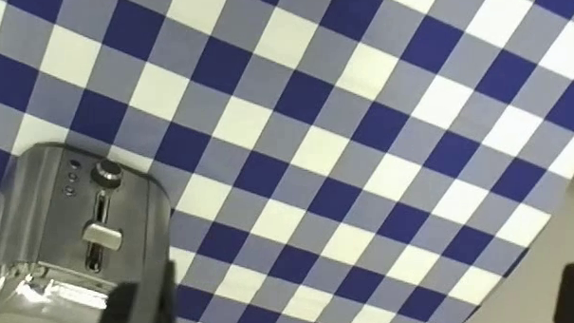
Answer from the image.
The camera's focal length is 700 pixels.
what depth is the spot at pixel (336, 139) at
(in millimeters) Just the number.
651
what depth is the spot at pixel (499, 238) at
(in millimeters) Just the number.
739
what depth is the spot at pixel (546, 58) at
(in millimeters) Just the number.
647
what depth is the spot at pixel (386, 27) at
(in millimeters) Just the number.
608
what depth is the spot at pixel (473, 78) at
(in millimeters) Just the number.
644
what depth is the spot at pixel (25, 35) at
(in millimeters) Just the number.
563
